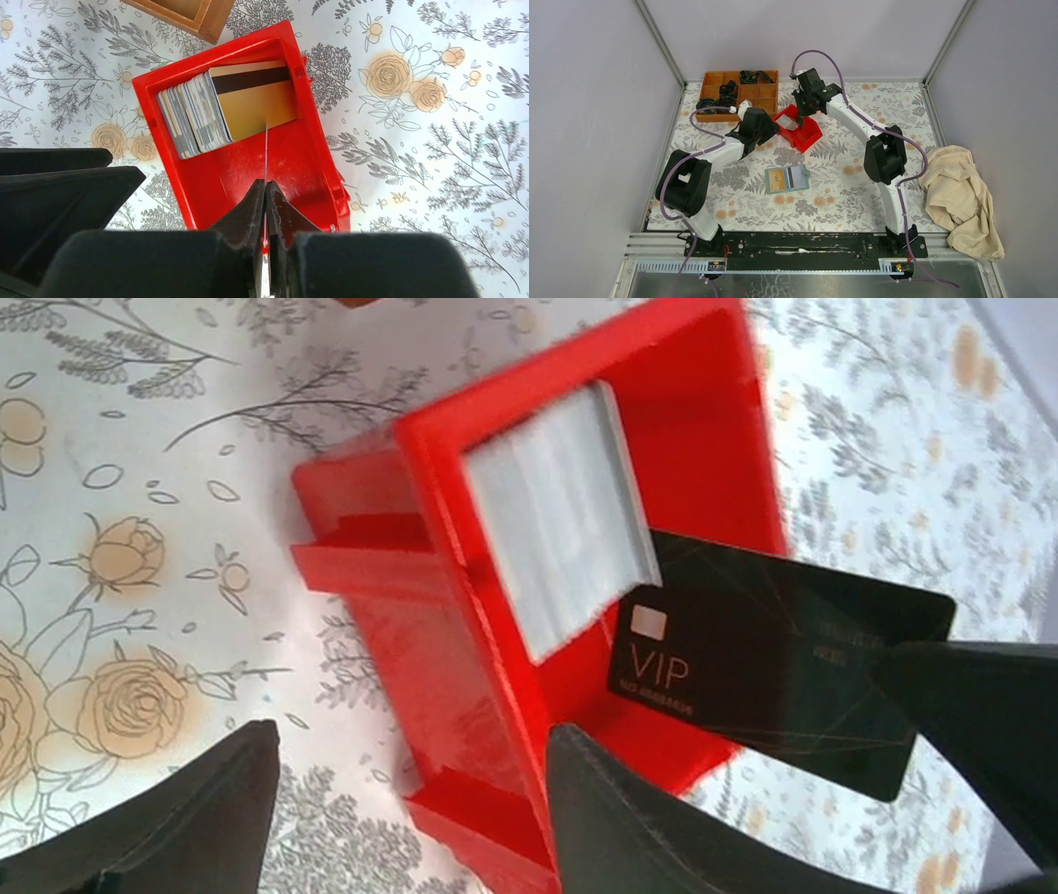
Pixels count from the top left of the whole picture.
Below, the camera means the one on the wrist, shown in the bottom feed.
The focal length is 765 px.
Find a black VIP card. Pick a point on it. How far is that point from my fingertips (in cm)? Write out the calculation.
Where the fingertips would meet: pixel (412, 736), depth ≈ 14.9 cm
Black VIP card: pixel (768, 658), depth ≈ 19.8 cm
Ahead = object depth - fingertip depth = 19.8 - 14.9 = 4.9 cm
Right of the fingertips ≈ 9.2 cm
Down from the fingertips ≈ -1.4 cm
Distance = √(ahead² + right² + down²) = √(4.9² + 9.2² + (-1.4)²) = 10.5 cm
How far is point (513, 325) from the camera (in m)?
0.26
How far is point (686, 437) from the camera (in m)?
0.23
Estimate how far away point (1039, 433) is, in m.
0.57
